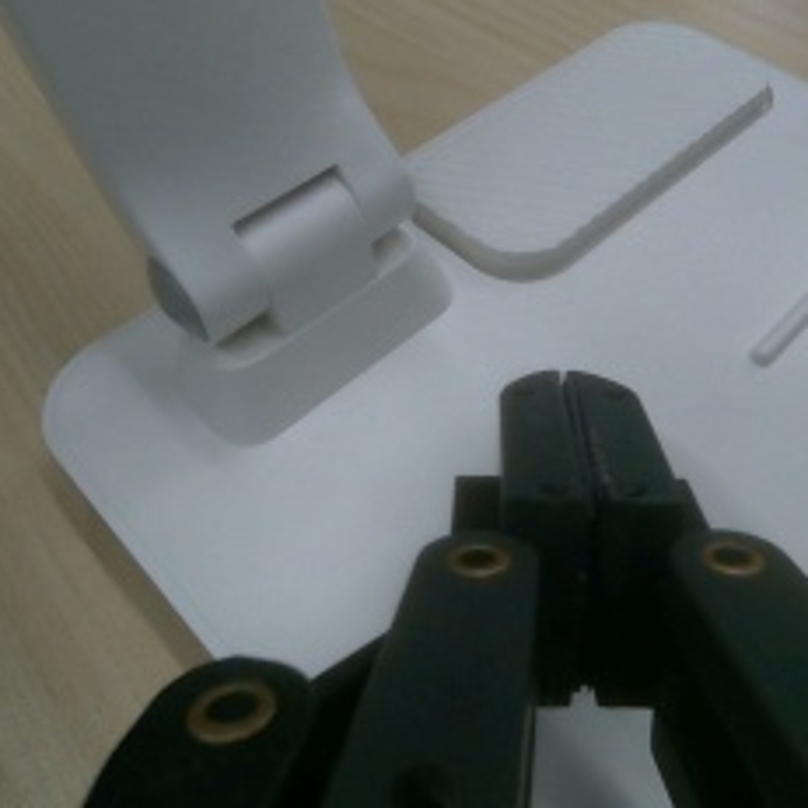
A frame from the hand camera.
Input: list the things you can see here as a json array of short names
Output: ["black gripper", "white base with rounded corners", "white hinged arm", "raised white pad", "thin white rod-like piece", "wood-grain table"]
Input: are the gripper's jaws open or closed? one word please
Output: closed
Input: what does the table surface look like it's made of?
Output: light wood or wood-look laminate
Input: Not the length, the width: how wide is the hinge block @ (285,299)? [centimeters]
Output: Somewhere near 1.6 cm.
